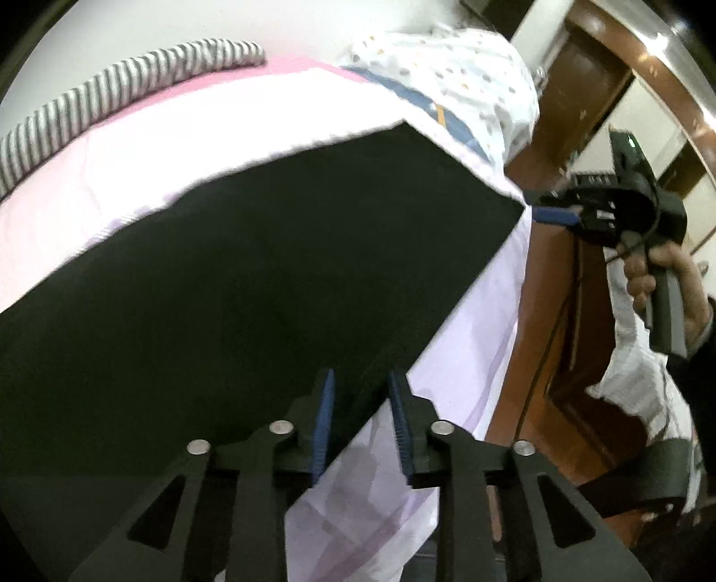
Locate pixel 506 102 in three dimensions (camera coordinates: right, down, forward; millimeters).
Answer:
(473, -642, 617)

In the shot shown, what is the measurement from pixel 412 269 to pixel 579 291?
143.1 cm

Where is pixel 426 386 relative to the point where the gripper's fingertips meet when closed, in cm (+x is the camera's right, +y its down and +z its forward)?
(3.8, 1.2, 1.6)

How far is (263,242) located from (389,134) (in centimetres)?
23.4

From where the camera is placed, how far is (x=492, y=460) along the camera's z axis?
6.4 cm

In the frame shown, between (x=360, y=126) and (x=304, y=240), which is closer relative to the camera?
(x=304, y=240)

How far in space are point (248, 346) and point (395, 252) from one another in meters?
0.116

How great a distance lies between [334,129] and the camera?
0.265 meters

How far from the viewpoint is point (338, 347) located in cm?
14.3

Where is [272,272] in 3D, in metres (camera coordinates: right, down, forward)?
(-0.050, -0.017, 0.153)

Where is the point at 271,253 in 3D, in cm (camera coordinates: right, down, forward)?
(-5.3, -3.0, 16.0)

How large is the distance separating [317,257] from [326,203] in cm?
5.3

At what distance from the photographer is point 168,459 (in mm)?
89

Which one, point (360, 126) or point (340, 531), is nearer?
point (340, 531)

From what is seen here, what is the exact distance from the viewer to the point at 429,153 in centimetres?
29.1

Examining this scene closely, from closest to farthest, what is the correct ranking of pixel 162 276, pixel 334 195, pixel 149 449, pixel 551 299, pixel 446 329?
pixel 149 449
pixel 162 276
pixel 446 329
pixel 334 195
pixel 551 299

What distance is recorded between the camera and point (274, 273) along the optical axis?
153 millimetres

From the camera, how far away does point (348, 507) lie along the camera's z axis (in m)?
0.102

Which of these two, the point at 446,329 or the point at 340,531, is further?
the point at 446,329

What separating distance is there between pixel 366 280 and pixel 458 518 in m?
0.142

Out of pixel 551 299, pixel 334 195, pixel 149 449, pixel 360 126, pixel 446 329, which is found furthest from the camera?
pixel 551 299

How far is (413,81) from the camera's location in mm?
535

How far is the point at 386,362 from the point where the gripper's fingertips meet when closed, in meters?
0.022

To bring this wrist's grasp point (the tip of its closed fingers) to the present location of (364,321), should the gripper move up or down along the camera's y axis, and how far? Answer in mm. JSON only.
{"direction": "up", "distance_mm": 24}

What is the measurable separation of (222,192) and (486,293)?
0.214 m

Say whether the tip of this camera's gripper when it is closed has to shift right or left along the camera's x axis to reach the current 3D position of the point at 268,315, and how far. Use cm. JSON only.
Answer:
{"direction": "left", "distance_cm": 4.7}

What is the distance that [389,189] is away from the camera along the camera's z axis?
227 millimetres
